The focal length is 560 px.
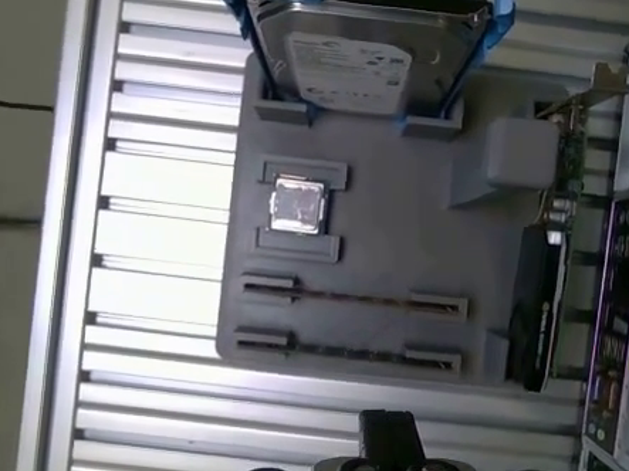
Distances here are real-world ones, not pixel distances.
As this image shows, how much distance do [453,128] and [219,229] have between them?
0.541 feet

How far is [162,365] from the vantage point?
38.2 centimetres

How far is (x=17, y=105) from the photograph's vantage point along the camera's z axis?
1.209 meters

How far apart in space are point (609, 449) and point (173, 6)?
0.397 metres

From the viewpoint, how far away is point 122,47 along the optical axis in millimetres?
389

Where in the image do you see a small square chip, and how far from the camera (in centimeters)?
(300, 207), 36.1 centimeters

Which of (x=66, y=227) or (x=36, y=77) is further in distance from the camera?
(x=36, y=77)

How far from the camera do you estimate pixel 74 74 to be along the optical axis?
38.8cm

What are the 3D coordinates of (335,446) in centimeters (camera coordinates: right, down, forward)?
(1.5, 14.3, 37.5)

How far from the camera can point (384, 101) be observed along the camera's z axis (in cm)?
33.3

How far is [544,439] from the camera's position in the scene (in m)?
0.365

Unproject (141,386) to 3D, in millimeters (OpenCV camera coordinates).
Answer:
(-117, 102, 382)

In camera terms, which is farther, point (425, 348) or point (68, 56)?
point (68, 56)

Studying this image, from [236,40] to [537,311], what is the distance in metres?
0.260

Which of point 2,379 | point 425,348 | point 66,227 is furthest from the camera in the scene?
point 2,379

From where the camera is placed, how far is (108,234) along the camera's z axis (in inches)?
15.19

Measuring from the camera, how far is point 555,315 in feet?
0.958

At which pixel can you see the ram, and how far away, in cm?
(354, 297), 36.7 cm

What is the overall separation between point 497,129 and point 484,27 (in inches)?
1.66

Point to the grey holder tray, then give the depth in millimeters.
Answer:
(389, 213), 369 millimeters
